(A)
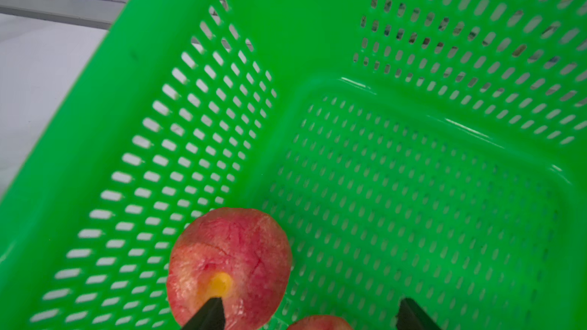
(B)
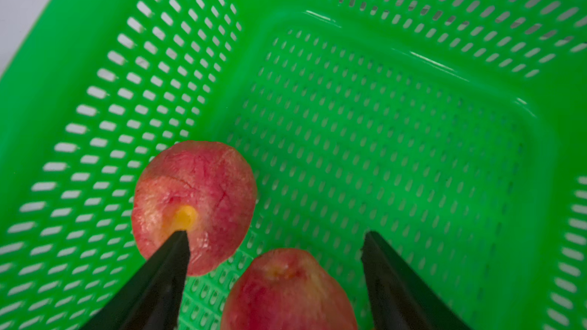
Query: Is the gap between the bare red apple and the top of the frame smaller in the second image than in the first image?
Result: yes
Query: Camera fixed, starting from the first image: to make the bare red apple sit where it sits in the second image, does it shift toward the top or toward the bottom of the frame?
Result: toward the top
